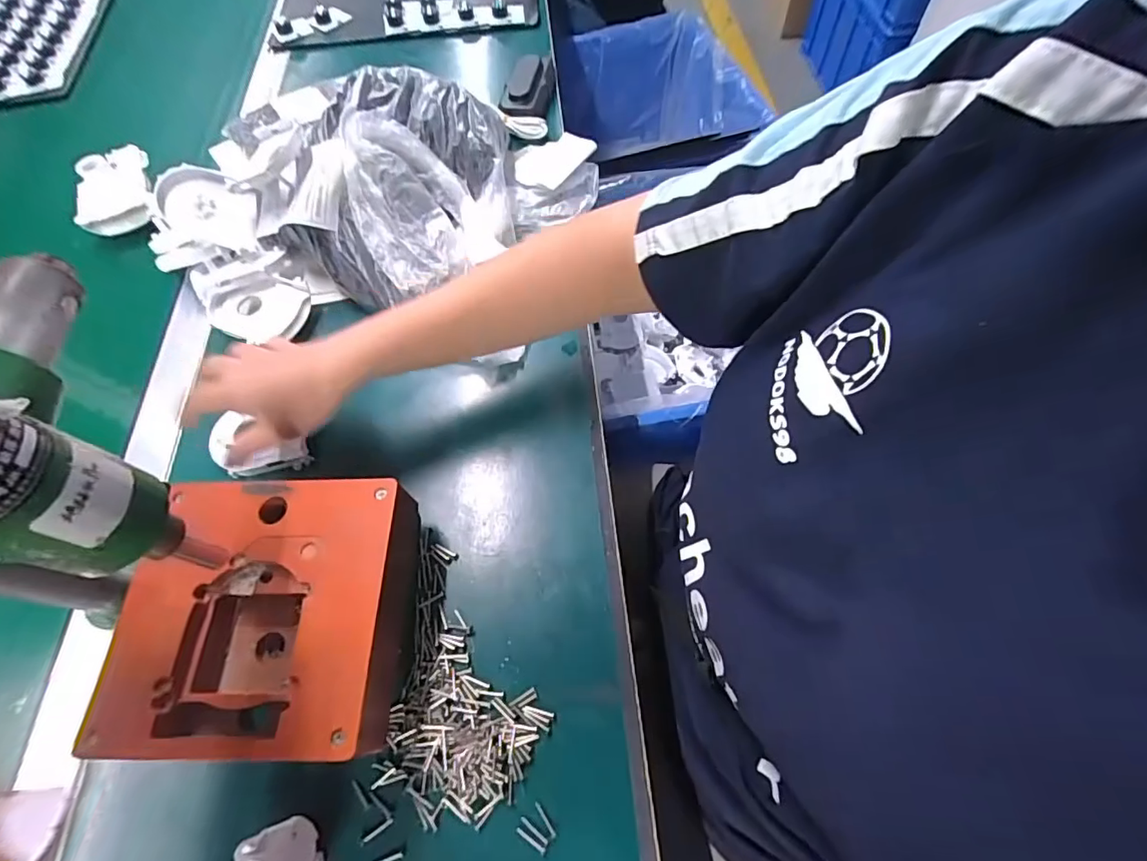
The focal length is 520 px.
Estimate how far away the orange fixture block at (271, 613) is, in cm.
31.9
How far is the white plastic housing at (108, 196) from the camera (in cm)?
53.2
